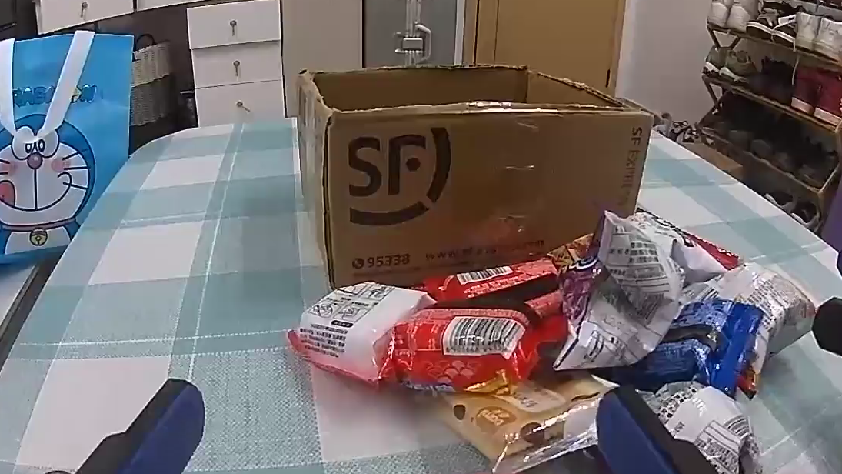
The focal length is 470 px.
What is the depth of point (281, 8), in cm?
149.9
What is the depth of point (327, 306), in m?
0.23
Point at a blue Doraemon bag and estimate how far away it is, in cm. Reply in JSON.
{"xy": [31, 140], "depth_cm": 36.2}
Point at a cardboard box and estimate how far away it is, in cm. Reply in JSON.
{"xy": [454, 168], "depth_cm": 23.7}
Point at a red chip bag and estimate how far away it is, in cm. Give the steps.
Pixel: (441, 348)
Opposite edges: (391, 349), (539, 351)
Size in pixels = sqrt((539 - 391)^2 + (351 - 349)^2) = 148 px
Actual size: about 5.9 cm
Depth = focal length * actual size / size in pixels = 470 * 5.9 / 148 = 18.7 cm
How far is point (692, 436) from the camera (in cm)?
13.4
